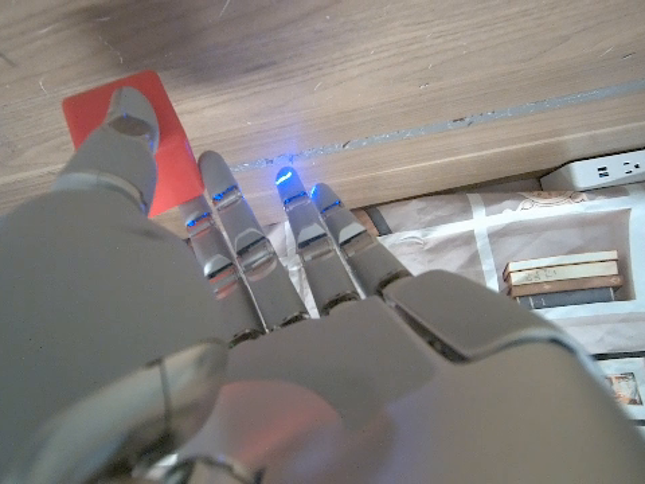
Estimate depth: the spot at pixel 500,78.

26.1cm

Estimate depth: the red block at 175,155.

12.0cm

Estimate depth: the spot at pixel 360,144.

32.7cm

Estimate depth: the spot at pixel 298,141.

29.6cm

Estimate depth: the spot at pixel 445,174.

46.7cm

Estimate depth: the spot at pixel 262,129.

26.3cm

